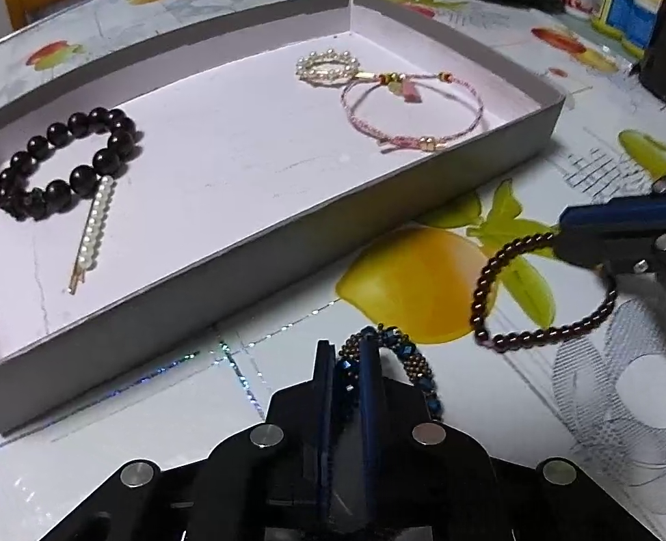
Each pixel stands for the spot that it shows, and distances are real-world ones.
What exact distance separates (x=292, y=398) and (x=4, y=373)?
8.7 centimetres

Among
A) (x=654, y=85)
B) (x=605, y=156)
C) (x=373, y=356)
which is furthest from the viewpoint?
(x=654, y=85)

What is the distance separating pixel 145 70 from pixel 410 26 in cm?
17.8

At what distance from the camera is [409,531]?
0.333 ft

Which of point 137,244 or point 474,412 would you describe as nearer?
point 474,412

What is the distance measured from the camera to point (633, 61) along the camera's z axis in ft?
1.057

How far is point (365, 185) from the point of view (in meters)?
0.131

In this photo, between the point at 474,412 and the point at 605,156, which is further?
the point at 605,156

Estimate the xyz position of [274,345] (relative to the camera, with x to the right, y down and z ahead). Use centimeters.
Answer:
(-2.0, 2.5, 13.9)

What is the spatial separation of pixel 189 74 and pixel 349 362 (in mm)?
222

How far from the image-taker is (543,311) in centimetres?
14.5

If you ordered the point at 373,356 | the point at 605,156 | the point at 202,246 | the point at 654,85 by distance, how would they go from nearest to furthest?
the point at 373,356, the point at 202,246, the point at 605,156, the point at 654,85

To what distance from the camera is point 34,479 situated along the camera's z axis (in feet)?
0.339

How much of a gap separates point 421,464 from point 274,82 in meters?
0.233

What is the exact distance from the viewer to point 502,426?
12.0cm

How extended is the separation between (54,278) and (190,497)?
0.416 feet

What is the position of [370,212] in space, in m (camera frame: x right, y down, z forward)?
(0.013, -0.020, 0.145)

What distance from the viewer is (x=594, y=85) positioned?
0.889 feet

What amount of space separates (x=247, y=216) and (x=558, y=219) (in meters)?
0.133

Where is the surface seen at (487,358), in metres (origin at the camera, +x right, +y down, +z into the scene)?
(0.052, 0.031, 0.135)

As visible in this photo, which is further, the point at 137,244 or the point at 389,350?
the point at 137,244

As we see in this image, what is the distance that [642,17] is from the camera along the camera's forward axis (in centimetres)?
29.9

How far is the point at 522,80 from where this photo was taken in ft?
0.642
